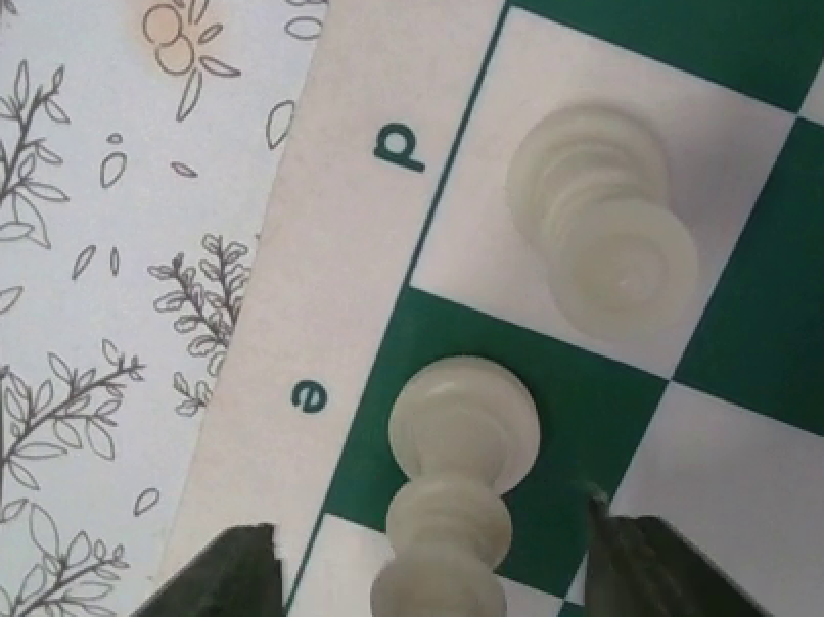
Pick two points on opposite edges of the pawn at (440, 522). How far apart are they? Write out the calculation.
Physical size ≈ 1.3 cm
Endpoints: (387, 517), (509, 530)
Size in pixels = √((509 - 387)² + (530 - 517)²) = 123 px
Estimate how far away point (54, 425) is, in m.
0.128
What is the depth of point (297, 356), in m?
0.119
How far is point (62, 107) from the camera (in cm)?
11.4
